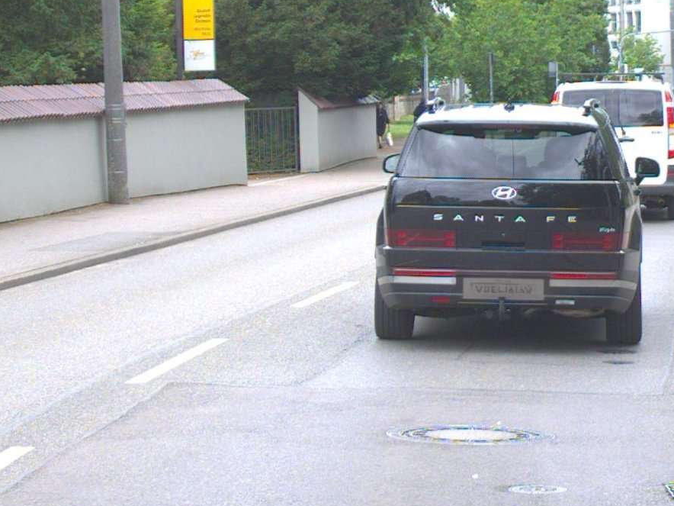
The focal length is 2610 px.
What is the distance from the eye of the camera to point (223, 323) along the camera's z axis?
66.1ft

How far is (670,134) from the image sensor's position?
34.4 metres

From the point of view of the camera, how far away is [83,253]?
30.3m

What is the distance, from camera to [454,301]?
17.4m

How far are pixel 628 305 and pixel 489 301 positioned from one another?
0.93 metres

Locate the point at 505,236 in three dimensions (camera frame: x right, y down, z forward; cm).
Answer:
(112, -11, 1725)

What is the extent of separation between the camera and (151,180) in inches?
1651

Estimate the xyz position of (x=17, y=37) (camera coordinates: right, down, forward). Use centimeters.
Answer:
(-527, -354, 4334)

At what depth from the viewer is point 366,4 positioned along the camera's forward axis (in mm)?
61789

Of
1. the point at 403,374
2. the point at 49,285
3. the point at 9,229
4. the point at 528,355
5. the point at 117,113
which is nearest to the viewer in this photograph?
the point at 403,374

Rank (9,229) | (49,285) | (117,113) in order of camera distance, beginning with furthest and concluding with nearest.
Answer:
1. (117,113)
2. (9,229)
3. (49,285)

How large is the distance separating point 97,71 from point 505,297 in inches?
1034

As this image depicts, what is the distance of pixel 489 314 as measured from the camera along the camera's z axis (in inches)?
678

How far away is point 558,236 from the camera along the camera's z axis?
17.2 m

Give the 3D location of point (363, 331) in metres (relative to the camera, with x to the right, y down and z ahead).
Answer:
(0.20, 0.59, 19.74)

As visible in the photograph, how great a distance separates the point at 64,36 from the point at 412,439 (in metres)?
31.6

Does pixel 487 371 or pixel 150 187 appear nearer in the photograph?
pixel 487 371

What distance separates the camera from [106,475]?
11894mm

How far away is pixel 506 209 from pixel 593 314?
902 millimetres

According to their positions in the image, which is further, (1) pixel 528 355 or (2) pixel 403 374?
(1) pixel 528 355

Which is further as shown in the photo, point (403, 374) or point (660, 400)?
point (403, 374)

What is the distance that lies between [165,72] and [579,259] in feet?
108

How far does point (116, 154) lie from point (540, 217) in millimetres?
25013
